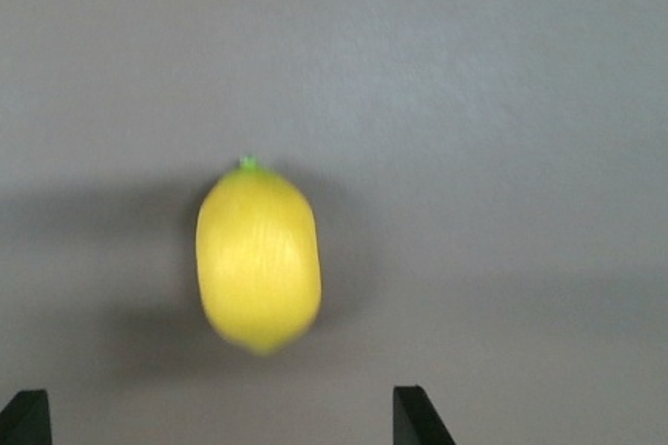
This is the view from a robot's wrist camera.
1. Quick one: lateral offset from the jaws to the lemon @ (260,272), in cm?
1.1 centimeters right
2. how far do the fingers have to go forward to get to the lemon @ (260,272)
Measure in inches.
3.4 inches
